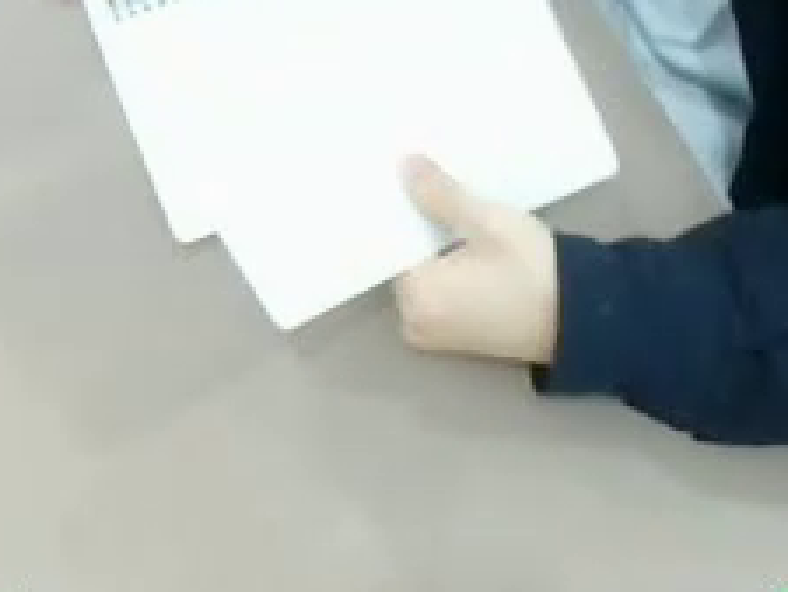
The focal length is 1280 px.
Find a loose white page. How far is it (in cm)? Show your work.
Position in the image: (386, 138)
Opposite edges: (233, 179), (555, 24)
Span in the image = sqrt((555 - 233)^2 + (179 - 24)^2) = 357 px
Physical span: about 18.8 cm
Distance from the camera = focal length * physical span / span in the image = 1280 * 18.8 / 357 = 67.4 cm
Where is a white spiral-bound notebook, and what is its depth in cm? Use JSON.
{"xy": [267, 19], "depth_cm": 65.2}
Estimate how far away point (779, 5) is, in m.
0.693
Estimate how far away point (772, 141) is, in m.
0.768
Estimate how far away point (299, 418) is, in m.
0.595
